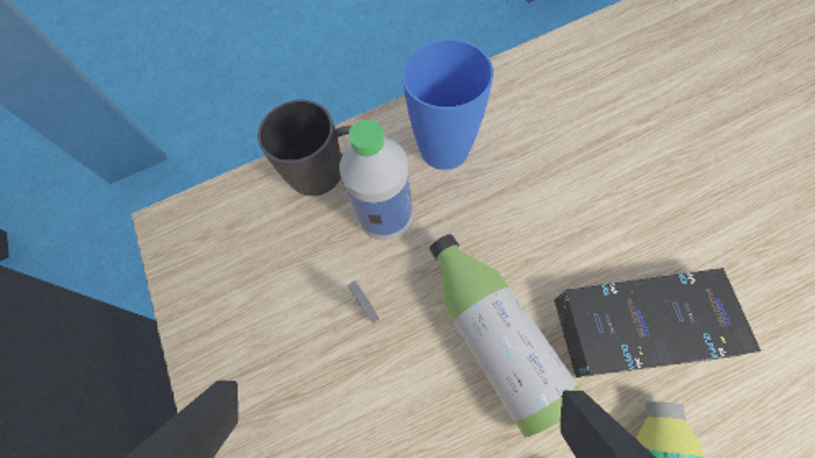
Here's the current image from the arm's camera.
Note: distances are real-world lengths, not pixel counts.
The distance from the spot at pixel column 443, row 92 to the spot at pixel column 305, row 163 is 18.6 centimeters.
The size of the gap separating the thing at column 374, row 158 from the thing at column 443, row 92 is 4.1 centimeters.
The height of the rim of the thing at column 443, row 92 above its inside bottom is 12.5 centimeters.
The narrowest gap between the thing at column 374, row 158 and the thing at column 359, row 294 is 7.2 centimeters.
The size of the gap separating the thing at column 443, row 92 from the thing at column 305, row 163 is 4.7 centimeters.
